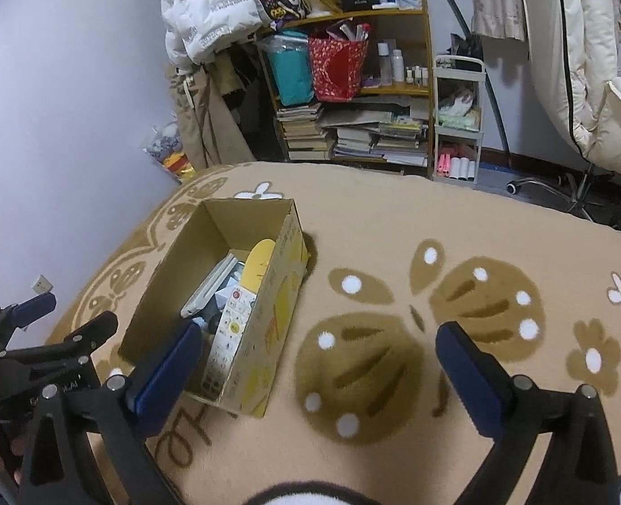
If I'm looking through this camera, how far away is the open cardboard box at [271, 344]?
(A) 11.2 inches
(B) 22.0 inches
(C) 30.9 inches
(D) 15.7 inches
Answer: A
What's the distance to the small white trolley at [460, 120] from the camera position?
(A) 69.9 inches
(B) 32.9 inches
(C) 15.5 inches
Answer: B
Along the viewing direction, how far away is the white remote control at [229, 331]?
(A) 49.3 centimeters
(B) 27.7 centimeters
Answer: B
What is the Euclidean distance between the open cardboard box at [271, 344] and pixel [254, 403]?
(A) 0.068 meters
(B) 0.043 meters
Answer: A
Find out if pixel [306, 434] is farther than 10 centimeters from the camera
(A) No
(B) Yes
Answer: B
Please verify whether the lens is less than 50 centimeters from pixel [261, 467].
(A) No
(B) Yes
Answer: B
